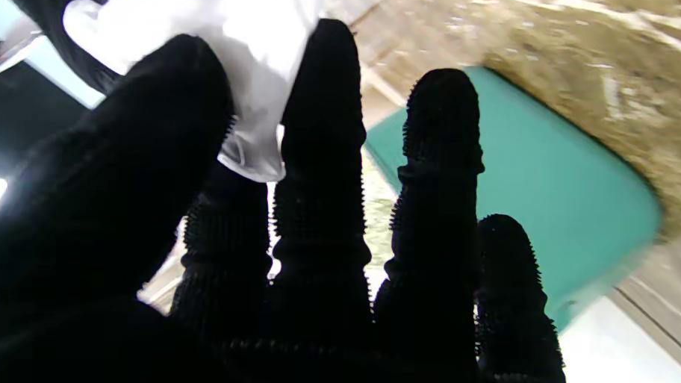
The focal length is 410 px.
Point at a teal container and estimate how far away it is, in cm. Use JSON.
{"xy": [558, 182], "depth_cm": 31.2}
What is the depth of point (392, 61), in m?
0.66
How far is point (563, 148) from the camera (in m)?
0.32
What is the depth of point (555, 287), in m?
0.29
